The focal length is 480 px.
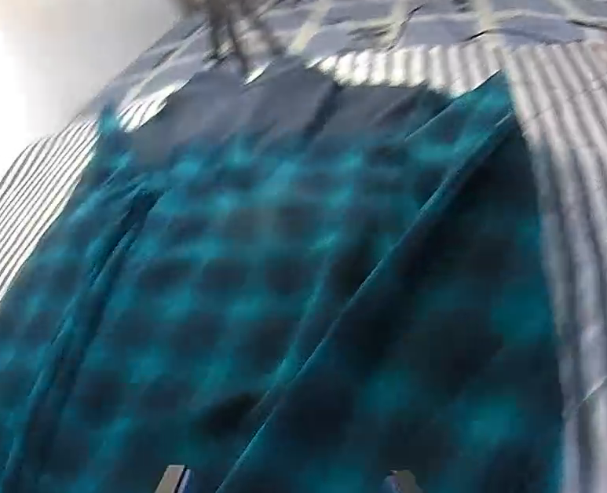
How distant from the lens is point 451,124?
1.068 feet

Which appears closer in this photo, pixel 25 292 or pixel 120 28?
pixel 25 292

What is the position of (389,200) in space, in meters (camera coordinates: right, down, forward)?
(0.061, -0.034, 0.343)

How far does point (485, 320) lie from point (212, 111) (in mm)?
408

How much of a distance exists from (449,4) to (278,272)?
62.7 centimetres

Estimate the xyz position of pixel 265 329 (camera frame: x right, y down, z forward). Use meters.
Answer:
(-0.023, 0.050, 0.289)

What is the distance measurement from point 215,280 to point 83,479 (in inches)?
6.41

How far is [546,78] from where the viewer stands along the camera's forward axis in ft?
1.478

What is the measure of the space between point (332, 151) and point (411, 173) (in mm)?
90

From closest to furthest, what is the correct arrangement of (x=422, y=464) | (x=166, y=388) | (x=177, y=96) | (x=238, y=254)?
(x=422, y=464)
(x=166, y=388)
(x=238, y=254)
(x=177, y=96)

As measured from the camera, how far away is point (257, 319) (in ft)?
0.977

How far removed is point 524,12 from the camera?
0.622 metres

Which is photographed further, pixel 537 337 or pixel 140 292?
pixel 140 292

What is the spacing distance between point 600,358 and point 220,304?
0.242 m

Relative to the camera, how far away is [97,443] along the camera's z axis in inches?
10.39

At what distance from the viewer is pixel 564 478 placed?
19.0cm

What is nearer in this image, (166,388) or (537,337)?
(537,337)

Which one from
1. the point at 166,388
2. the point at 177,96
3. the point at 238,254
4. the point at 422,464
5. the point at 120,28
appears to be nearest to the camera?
the point at 422,464

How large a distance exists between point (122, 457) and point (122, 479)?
1.5 cm

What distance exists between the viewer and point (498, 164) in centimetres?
29.3

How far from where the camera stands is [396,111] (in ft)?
1.443

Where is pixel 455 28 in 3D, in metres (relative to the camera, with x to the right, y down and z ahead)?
(0.214, -0.320, 0.615)

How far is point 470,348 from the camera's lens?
0.763 ft
